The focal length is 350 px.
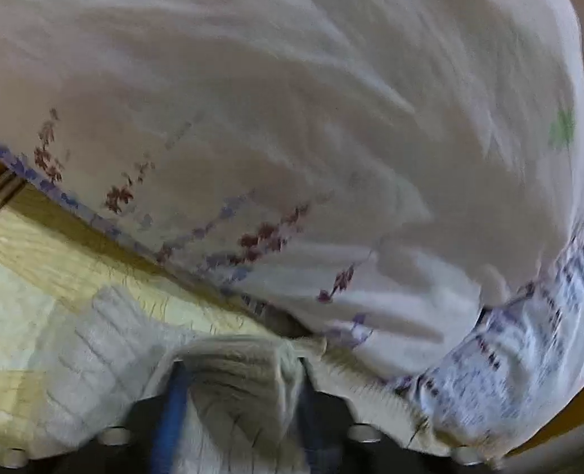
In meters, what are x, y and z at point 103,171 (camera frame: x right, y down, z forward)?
(-0.071, -0.027, 0.117)

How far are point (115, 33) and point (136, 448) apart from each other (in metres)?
0.11

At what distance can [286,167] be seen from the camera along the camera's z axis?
0.12 meters

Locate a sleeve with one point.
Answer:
(107, 350)

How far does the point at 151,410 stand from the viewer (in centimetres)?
7.7

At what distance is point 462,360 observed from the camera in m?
0.28

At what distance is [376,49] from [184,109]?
0.06 m

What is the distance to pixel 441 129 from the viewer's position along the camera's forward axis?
0.11 metres

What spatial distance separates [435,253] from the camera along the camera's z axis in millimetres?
180

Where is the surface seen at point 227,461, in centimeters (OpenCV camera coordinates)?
(-2.5, 9.3, 11.9)

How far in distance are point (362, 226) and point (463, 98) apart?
72mm

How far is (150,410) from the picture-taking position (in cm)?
7.7

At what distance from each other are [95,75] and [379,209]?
11.9cm

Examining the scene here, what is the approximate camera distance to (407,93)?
4.06 inches

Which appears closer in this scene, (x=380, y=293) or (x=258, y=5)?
(x=258, y=5)

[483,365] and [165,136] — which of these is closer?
[165,136]

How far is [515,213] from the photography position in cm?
15.7
